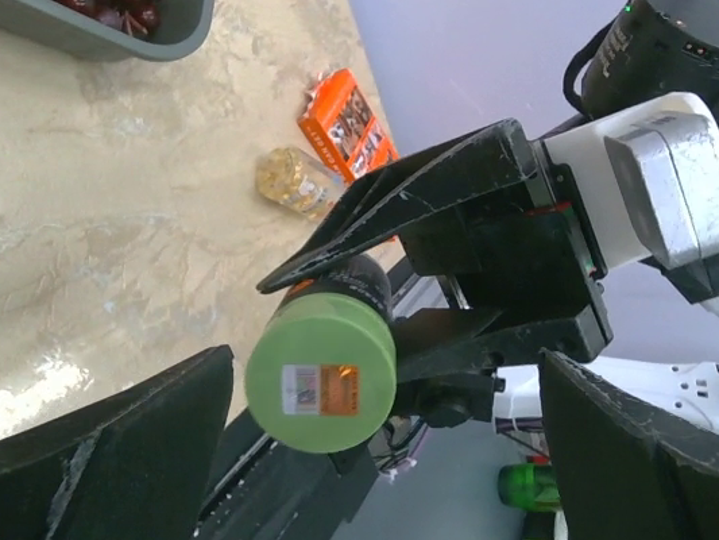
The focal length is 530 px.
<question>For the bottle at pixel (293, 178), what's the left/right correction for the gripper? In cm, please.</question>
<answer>9.0 centimetres to the left</answer>
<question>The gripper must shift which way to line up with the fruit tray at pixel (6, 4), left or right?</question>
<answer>left</answer>
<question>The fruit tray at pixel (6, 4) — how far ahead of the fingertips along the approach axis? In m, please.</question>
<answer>0.193 metres</answer>
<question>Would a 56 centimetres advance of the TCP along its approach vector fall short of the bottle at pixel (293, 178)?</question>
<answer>no</answer>
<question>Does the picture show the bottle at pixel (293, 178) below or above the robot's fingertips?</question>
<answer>above</answer>
